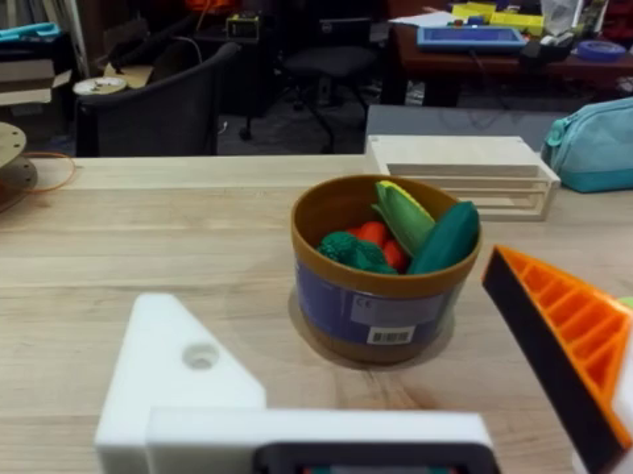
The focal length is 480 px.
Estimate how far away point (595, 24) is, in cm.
150.2
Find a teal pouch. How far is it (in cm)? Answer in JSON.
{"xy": [616, 145], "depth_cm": 55.7}
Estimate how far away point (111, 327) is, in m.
0.402
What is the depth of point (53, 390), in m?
0.353
